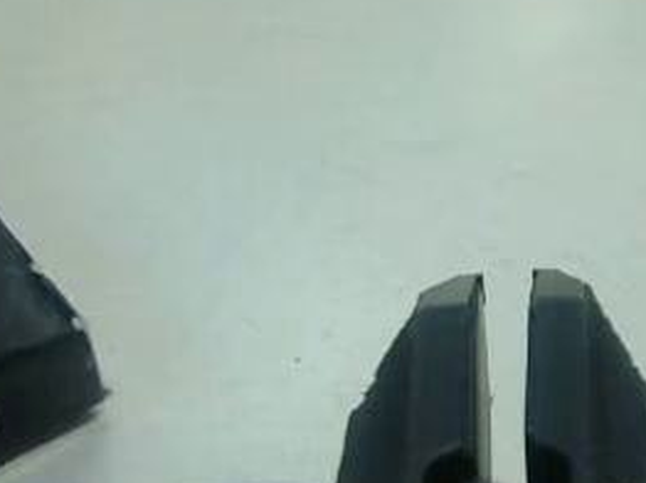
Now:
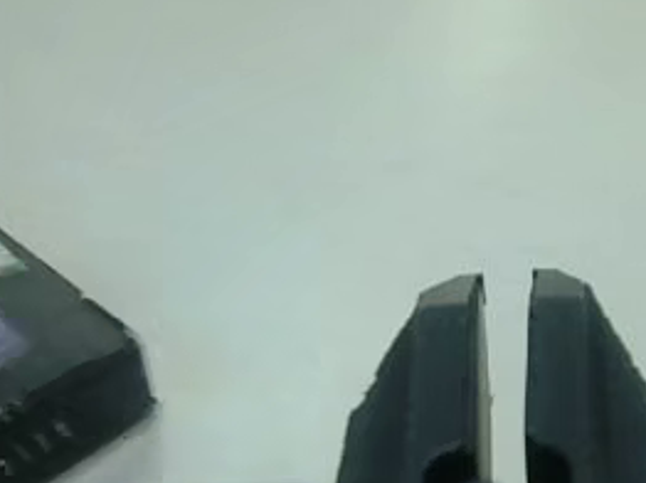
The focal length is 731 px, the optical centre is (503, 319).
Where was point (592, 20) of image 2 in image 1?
out of view
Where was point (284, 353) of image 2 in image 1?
[262, 345]
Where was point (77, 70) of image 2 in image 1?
[93, 12]
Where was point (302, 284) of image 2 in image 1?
[293, 268]
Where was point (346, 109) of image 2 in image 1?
[372, 77]
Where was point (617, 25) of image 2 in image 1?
out of view
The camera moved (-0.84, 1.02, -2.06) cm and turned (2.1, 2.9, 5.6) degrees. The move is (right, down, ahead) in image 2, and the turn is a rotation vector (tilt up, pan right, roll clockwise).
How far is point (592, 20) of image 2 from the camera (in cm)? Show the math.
Same point in image 1: out of view, so can't triangulate
Depth by eye ≈ 44.7 cm
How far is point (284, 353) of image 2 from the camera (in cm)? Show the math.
Same point in image 1: (262, 345)
Lens distortion: small
Corrected for the turn = (262, 345) rotated by (-2.1, -2.9, -5.6) degrees = (225, 398)
Disparity in x = 225 - 284 = -59 px
Pixels from centre = 225 - 503 = -278 px
Depth = (focal length * move right - pixels from centre * move ahead) / disparity = (731 * (-0.84) - (-278) * (-2.06)) / (-59) = (-614.04 - 572.68) / (-59) = -1186.72 / (-59) = 20.1 cm
